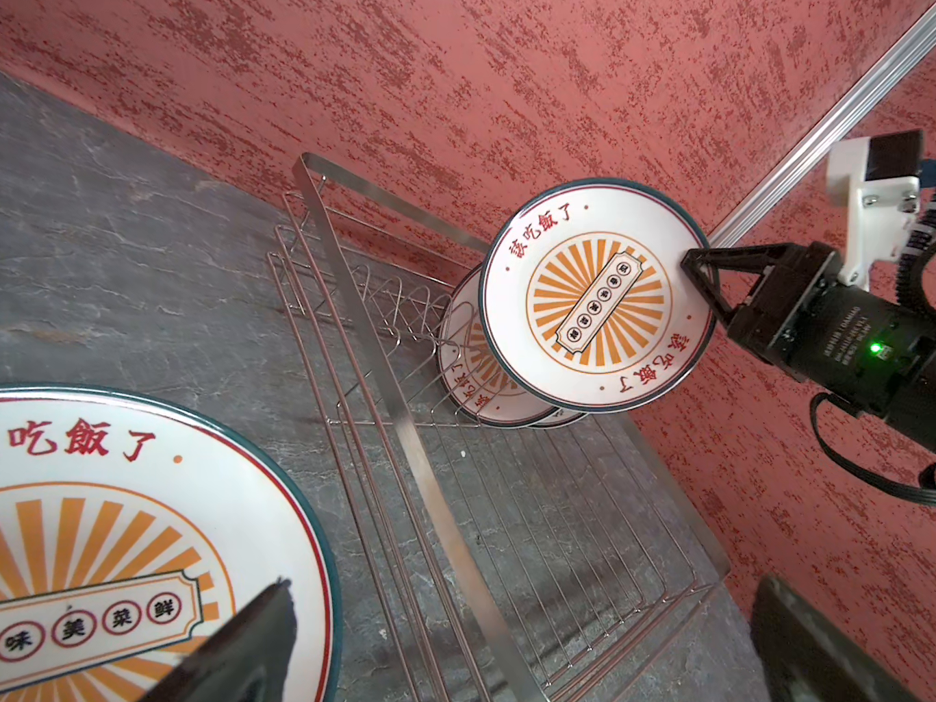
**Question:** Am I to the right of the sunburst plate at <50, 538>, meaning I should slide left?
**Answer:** yep

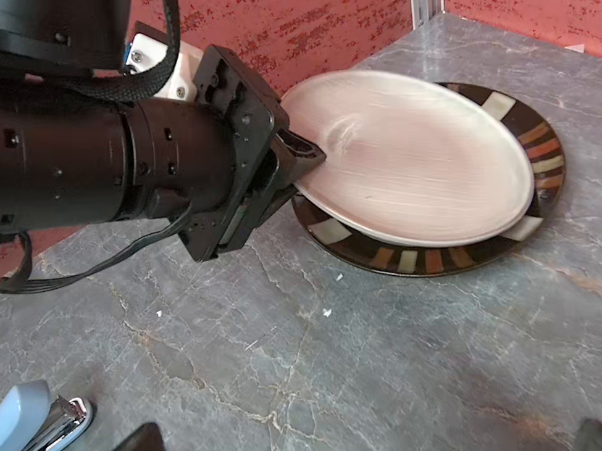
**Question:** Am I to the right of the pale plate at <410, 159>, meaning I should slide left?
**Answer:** nope

